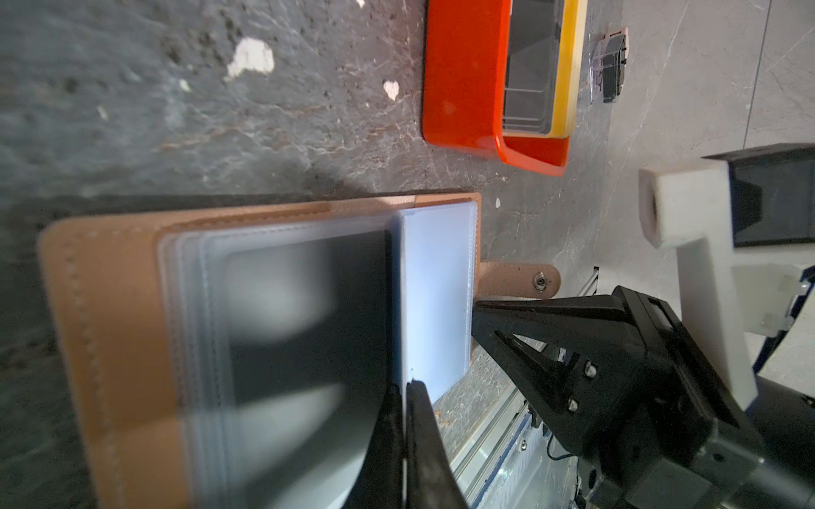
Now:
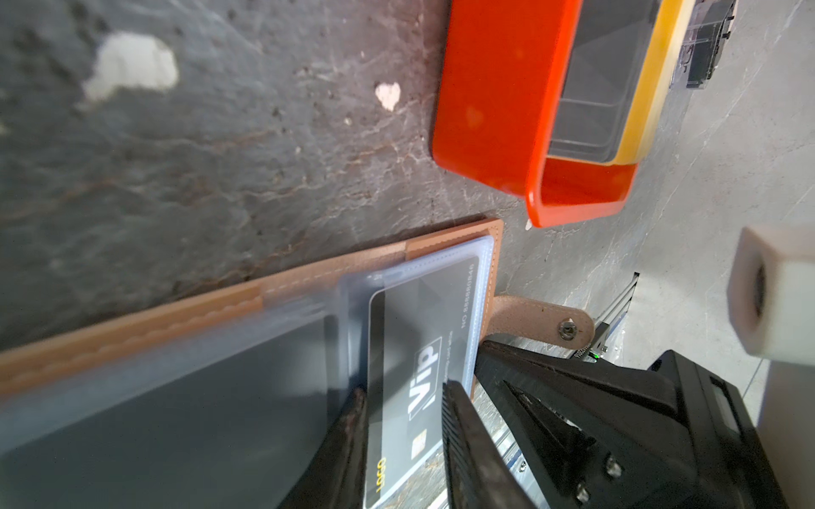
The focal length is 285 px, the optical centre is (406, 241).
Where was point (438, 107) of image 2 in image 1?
[424, 100]
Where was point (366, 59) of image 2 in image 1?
[376, 63]
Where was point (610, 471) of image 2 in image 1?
[588, 373]
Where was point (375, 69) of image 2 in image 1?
[382, 71]
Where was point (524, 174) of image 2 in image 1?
[490, 124]
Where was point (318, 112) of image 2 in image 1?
[350, 96]
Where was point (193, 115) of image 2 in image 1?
[281, 90]
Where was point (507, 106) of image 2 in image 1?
[474, 84]
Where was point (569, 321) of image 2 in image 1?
[541, 274]
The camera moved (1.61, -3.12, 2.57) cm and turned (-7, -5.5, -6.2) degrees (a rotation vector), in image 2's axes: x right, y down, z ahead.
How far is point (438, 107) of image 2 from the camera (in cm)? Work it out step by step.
Match in image 1: (424, 100)
Lens distortion: small, but non-square pixels can throw off triangulation
Depth by eye ≈ 8.8 cm
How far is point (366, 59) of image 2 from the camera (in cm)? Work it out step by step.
Match in image 1: (376, 63)
Lens distortion: small, but non-square pixels can throw off triangulation
Depth by eye ≈ 7.1 cm
